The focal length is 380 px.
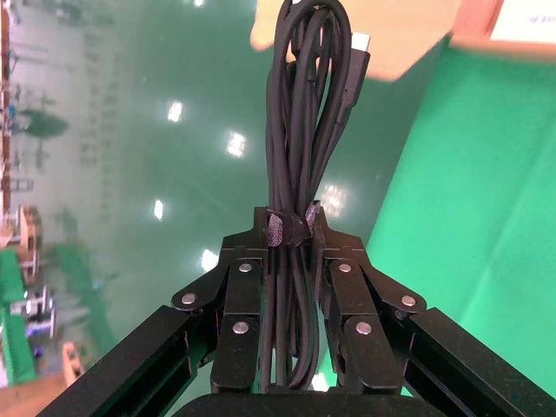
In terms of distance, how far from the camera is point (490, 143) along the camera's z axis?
31.9 cm

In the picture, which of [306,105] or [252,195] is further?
[252,195]

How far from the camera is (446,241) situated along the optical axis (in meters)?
0.354

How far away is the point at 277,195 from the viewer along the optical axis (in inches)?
6.10

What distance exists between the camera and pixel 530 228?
11.99 inches

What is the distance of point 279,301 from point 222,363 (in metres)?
0.071

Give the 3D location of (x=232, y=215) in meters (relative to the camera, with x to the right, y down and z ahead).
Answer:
(-0.074, 0.012, 0.604)

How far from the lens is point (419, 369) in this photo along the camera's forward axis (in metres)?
0.101

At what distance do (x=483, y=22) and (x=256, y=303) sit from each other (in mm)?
326

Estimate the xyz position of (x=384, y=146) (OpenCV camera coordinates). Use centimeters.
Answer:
(10.9, -6.4, 39.2)

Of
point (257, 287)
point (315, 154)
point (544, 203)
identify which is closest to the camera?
point (257, 287)

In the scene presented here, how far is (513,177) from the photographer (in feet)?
1.014

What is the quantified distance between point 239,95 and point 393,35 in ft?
0.873

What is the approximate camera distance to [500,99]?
0.310 meters

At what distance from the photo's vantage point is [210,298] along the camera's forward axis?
109mm

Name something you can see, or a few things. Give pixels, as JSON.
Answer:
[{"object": "data cable", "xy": [302, 113]}]

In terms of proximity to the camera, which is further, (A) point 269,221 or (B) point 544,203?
(B) point 544,203

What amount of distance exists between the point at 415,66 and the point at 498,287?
212 millimetres
